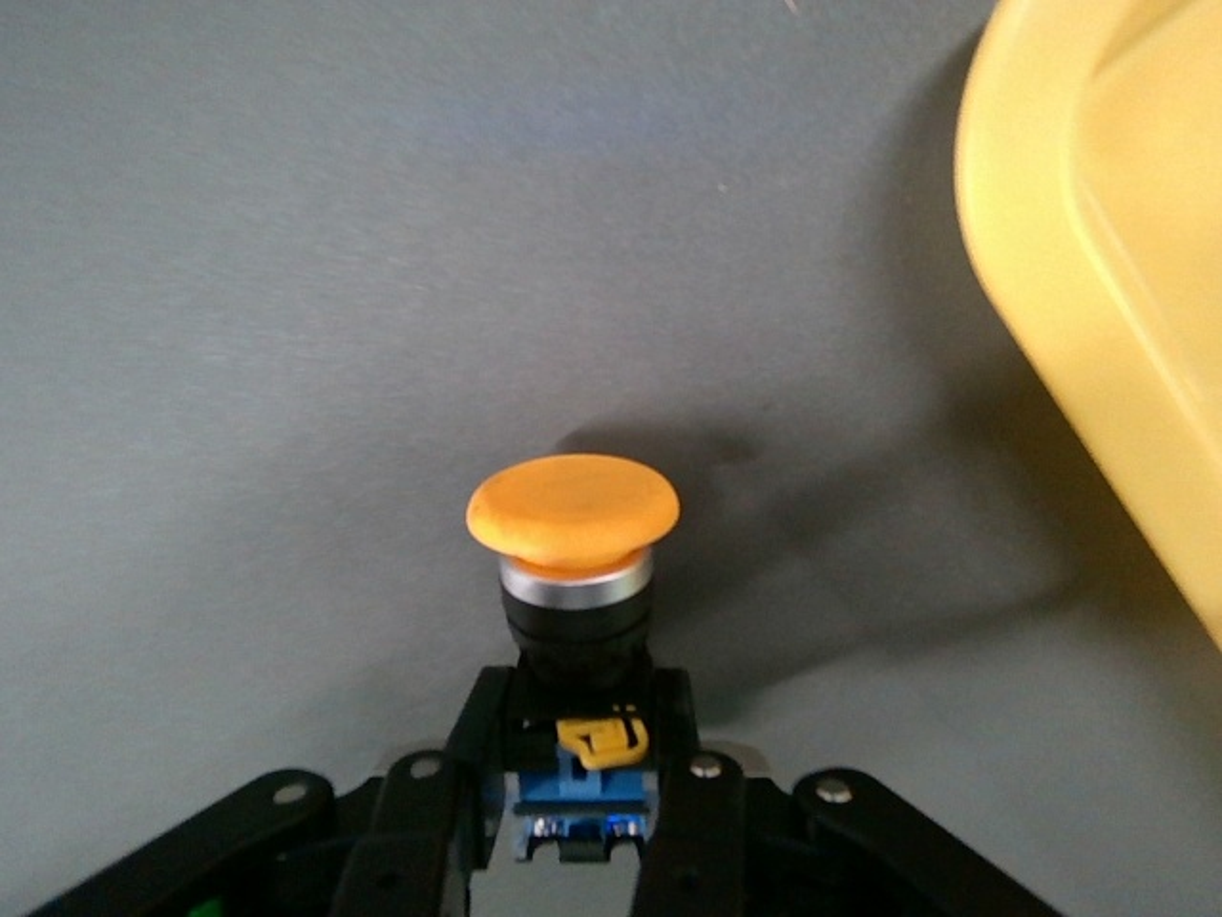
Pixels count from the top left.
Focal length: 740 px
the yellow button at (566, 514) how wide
approx. 3.8 centimeters

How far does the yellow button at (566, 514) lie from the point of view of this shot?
approx. 13.0 centimeters

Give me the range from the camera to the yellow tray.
approx. 10.3 centimeters

